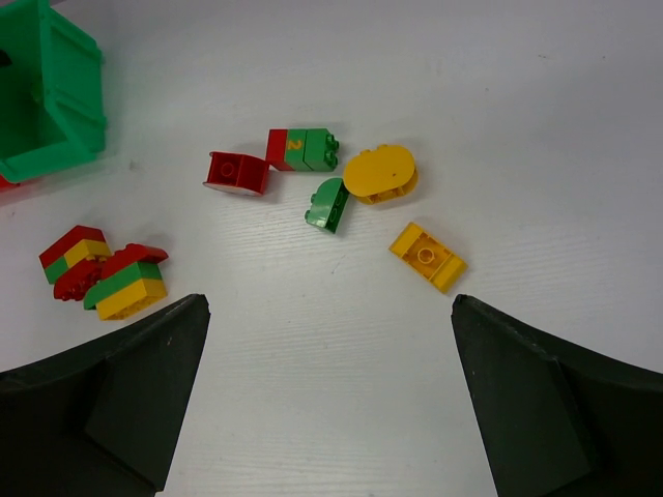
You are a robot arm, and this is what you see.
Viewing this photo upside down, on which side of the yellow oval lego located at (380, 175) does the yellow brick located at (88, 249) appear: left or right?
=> right
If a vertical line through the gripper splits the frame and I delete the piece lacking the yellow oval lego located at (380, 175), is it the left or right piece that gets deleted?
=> left
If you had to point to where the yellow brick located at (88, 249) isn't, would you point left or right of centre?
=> right
